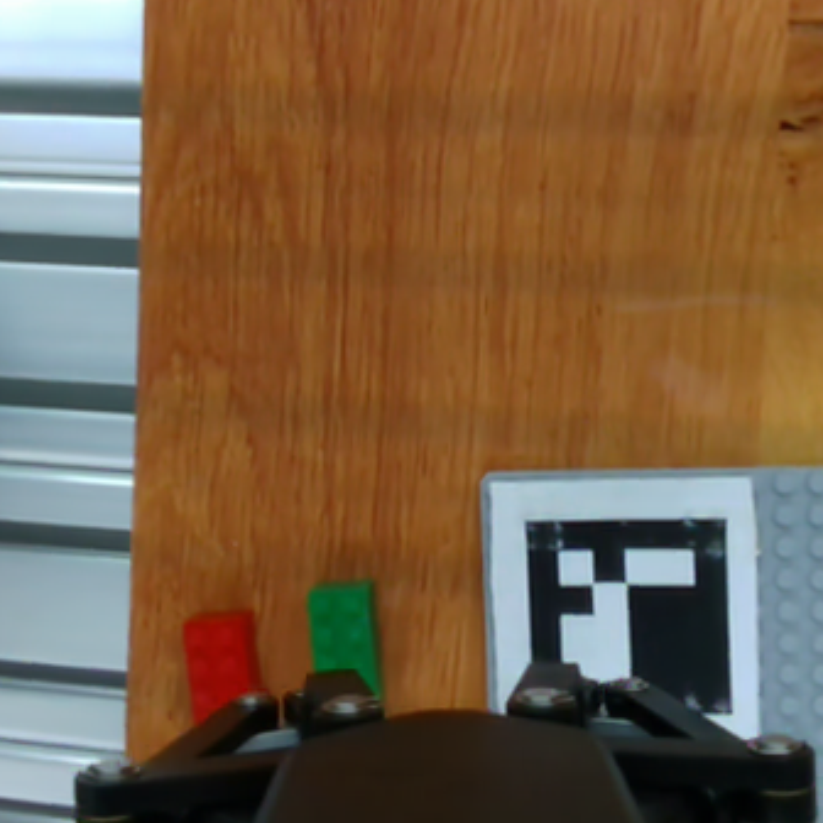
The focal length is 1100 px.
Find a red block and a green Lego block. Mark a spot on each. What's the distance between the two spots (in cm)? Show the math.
Red block: pixel (216, 633), depth: about 29.1 cm
Green Lego block: pixel (341, 616), depth: about 28.5 cm
Difference across the image: about 3.4 cm
Depth difference = 29.1 - 28.5 = 0.6 cm
Straight-line distance = sqrt(difference across the image^2 + depth difference^2) = sqrt(3.4^2 + 0.6^2) = 3.5 cm
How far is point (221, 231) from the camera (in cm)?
29.3
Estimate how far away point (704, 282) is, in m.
0.28
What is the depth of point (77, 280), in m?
0.30
